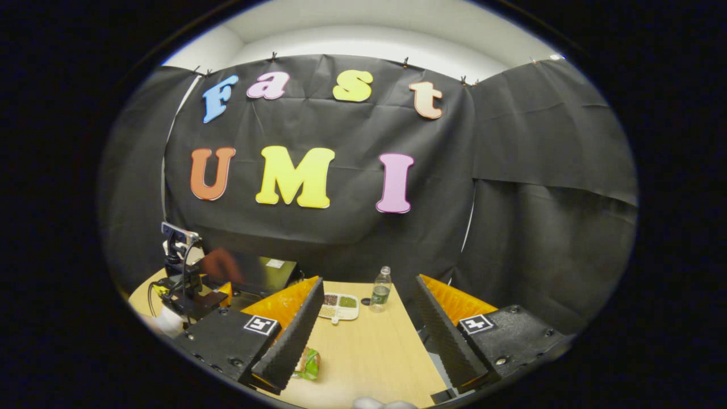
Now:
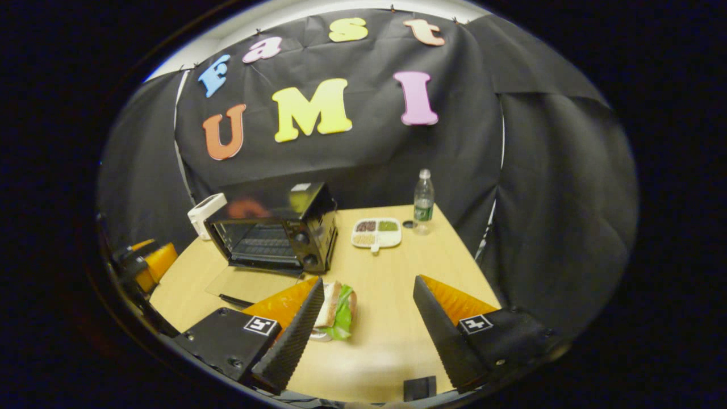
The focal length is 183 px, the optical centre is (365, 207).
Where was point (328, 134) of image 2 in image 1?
[306, 207]
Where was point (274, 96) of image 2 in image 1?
[263, 151]
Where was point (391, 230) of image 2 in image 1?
[350, 306]
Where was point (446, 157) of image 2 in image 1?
[410, 241]
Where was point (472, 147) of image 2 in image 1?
[437, 233]
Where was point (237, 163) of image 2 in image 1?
[216, 208]
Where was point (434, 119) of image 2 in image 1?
[406, 208]
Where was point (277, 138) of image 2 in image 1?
[257, 199]
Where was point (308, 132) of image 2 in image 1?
[287, 200]
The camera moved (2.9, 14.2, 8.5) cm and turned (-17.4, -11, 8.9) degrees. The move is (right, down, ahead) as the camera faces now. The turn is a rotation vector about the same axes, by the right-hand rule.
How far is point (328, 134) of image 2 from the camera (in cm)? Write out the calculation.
Same point in image 1: (306, 207)
Lens distortion: too large to triangulate
Depth by eye ≈ 72.1 cm
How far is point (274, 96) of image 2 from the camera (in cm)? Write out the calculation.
Same point in image 1: (263, 151)
Lens distortion: too large to triangulate
Depth by eye ≈ 61.6 cm
